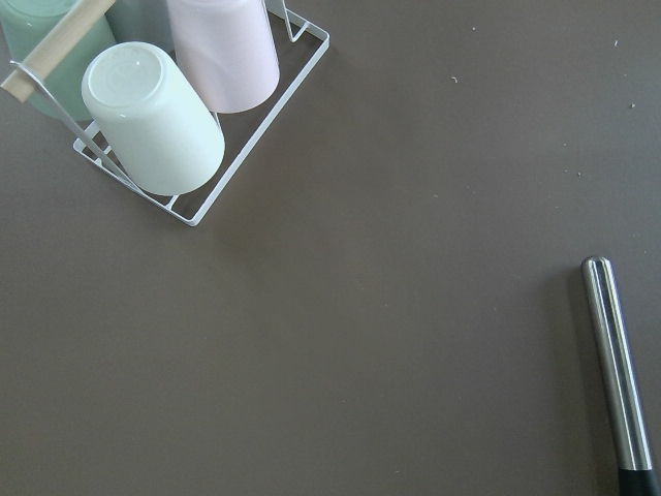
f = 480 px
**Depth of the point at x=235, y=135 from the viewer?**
45.2 cm, roughly.

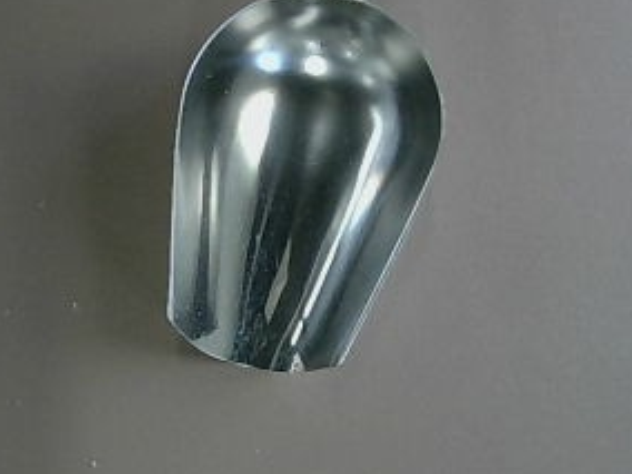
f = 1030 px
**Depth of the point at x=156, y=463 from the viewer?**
41.4 cm, roughly.

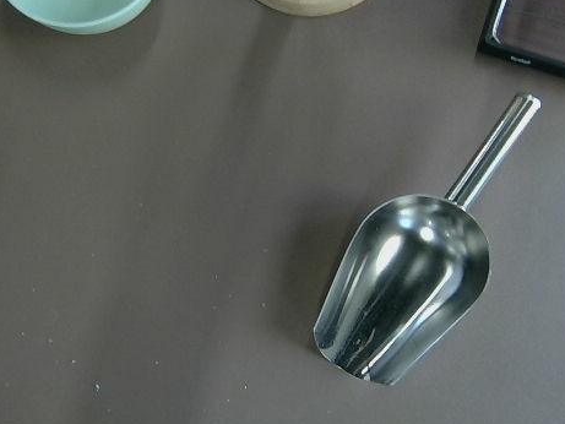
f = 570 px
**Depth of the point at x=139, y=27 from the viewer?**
46.6 cm, roughly.

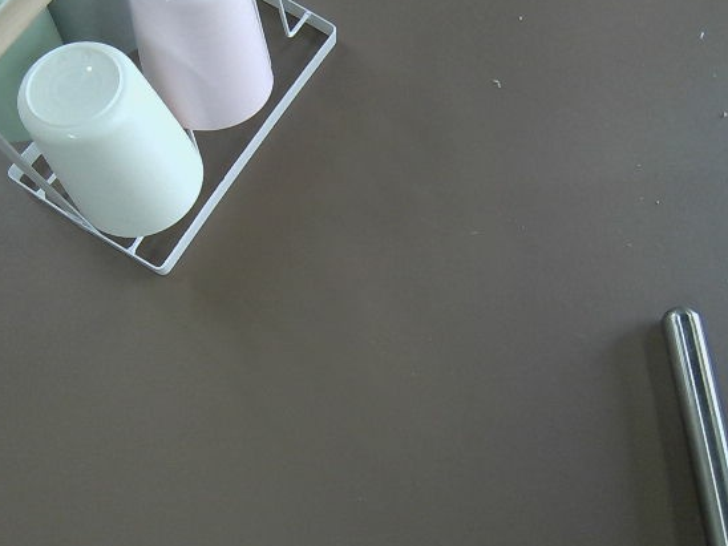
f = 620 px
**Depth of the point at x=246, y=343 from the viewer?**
41.6 cm, roughly.

